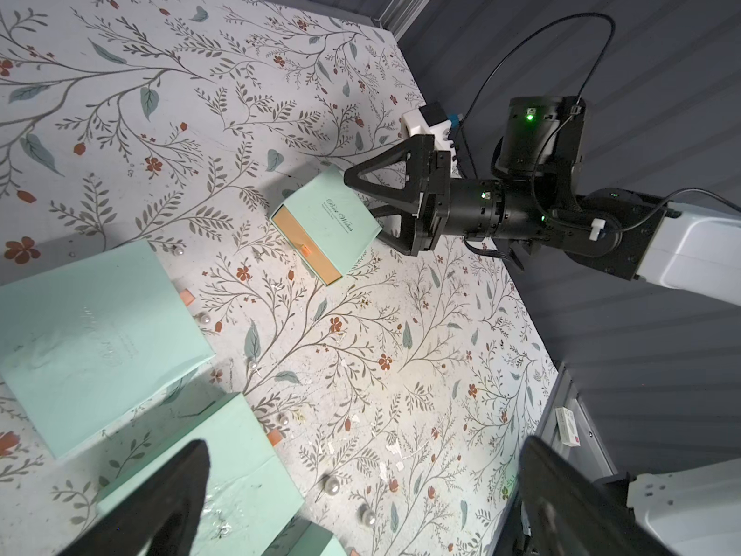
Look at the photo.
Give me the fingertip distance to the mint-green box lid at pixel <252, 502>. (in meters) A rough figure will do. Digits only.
0.17
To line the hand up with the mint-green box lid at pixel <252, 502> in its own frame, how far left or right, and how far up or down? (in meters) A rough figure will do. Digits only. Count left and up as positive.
+0.07, -0.14
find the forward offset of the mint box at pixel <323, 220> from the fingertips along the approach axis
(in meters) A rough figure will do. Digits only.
0.25
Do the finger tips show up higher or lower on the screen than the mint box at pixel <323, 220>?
lower
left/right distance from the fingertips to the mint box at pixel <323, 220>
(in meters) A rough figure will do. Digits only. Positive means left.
+0.04
